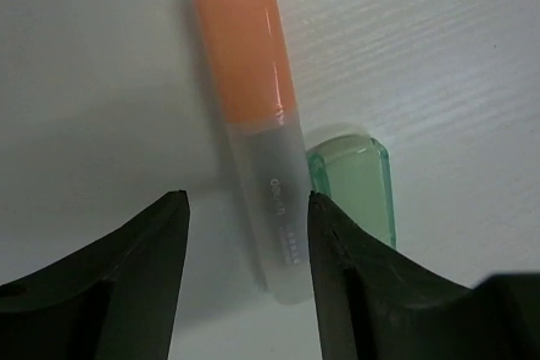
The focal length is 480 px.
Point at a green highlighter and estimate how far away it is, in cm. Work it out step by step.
Position in the image: (357, 187)
Edges: (314, 190), (390, 183)
Size in the image = sqrt((390 - 314)^2 + (190 - 183)^2) = 76 px
True size ≈ 2.7 cm
Distance = focal length * true size / size in the image = 480 * 2.7 / 76 = 17.1 cm
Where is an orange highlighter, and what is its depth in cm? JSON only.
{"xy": [248, 118], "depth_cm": 14.7}
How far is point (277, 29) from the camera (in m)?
0.141
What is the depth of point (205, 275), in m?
0.181
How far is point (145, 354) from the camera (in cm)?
10.3
